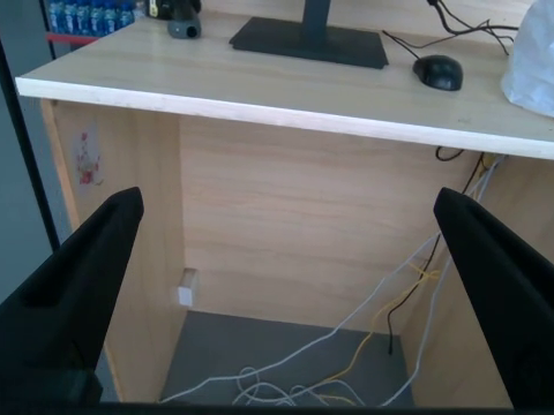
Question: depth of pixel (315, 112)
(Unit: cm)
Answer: Approx. 37 cm.

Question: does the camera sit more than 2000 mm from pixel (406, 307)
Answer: No.

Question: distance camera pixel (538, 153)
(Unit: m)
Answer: Approx. 0.39 m.

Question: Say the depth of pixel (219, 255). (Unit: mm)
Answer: Approx. 1132 mm.

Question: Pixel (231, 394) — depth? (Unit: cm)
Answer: Approx. 110 cm.

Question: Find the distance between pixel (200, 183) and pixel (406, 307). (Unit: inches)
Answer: Approx. 29 in.

